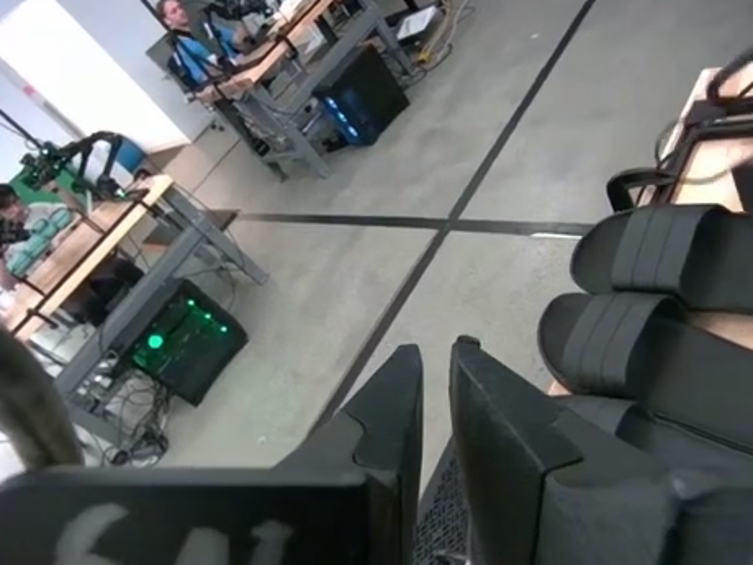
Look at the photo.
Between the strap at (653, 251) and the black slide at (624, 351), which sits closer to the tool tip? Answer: black slide
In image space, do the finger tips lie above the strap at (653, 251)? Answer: no
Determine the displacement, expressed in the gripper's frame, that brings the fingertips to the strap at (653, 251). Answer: right 9.2 inches, down 3.6 inches and forward 14.6 inches
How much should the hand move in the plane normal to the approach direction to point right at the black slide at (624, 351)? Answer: right 7.3 inches and down 6.1 inches
